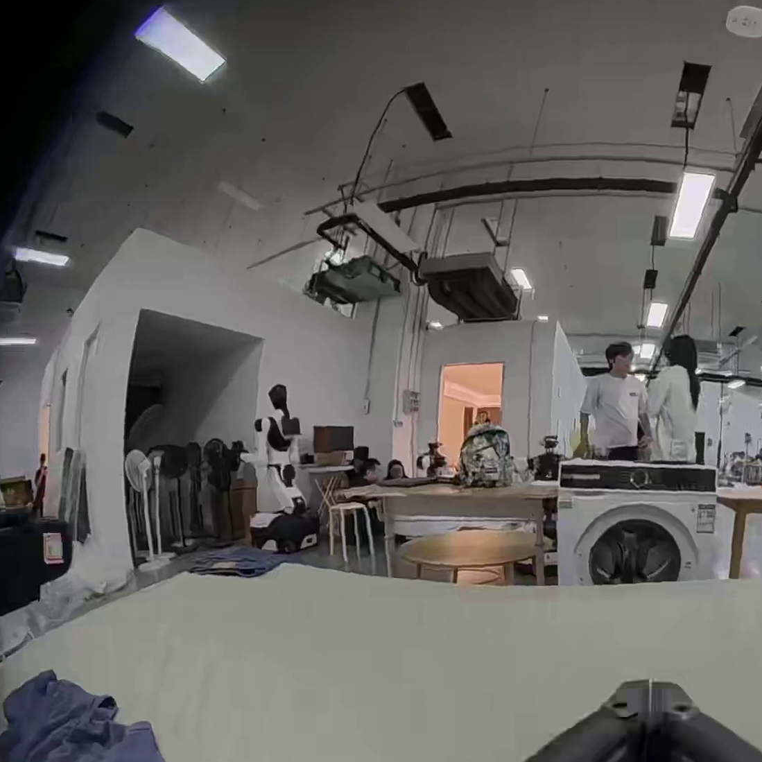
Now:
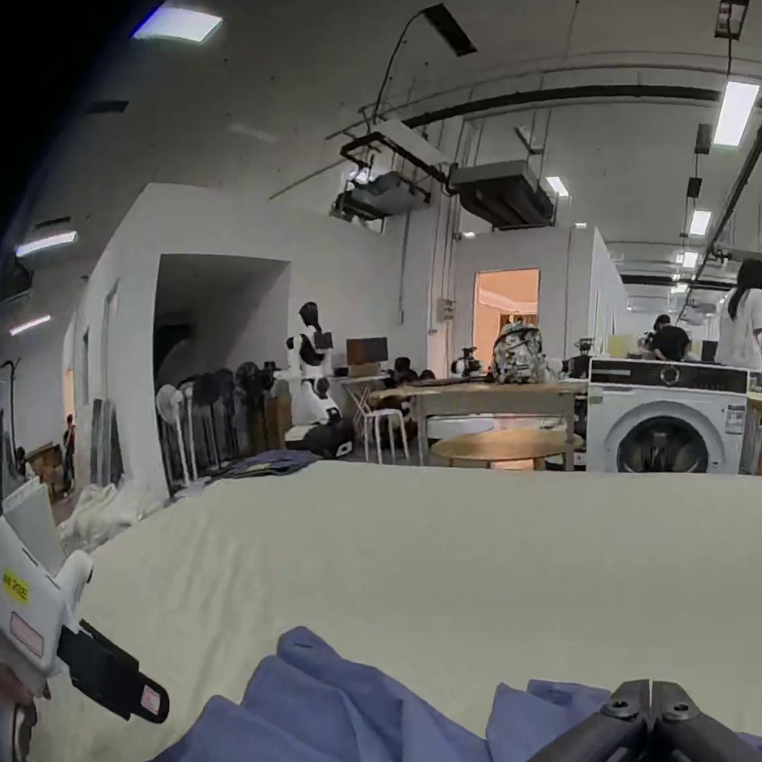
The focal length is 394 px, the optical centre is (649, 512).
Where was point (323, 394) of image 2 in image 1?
[289, 481]
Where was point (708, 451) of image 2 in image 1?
[680, 551]
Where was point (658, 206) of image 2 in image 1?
[616, 299]
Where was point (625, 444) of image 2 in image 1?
[596, 548]
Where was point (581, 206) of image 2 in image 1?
[543, 299]
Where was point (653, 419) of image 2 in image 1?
[624, 522]
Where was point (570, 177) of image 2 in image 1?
[534, 270]
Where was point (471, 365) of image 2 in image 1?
[436, 460]
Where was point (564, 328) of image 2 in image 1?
[527, 422]
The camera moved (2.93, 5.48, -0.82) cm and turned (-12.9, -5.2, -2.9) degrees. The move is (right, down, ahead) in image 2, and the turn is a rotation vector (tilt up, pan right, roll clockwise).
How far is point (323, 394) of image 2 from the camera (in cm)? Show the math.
In image 1: (289, 481)
Lens distortion: too large to triangulate
Depth ≈ 277.6 cm
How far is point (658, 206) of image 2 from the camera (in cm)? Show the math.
In image 1: (616, 299)
Lens distortion: too large to triangulate
Depth ≈ 686.5 cm
